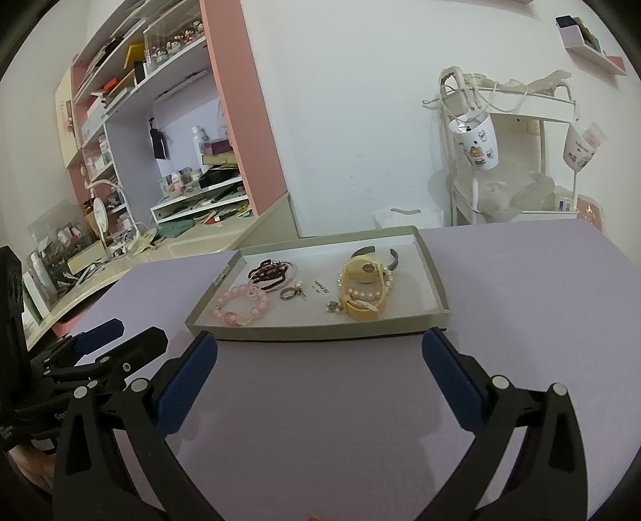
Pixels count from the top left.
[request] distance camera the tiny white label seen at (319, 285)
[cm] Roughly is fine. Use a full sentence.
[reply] The distance from the camera to the tiny white label seen at (319, 285) is 32 cm.
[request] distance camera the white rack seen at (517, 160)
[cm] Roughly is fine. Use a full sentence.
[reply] The distance from the camera to the white rack seen at (517, 160) is 60 cm.
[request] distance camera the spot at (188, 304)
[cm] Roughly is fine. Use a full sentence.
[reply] The distance from the camera to the spot at (188, 304) is 35 cm.
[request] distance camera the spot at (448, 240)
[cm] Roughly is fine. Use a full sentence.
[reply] The distance from the camera to the spot at (448, 240) is 35 cm.
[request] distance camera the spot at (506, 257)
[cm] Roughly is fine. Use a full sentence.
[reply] The distance from the camera to the spot at (506, 257) is 28 cm.
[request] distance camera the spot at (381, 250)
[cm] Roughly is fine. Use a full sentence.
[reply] The distance from the camera to the spot at (381, 250) is 36 cm.
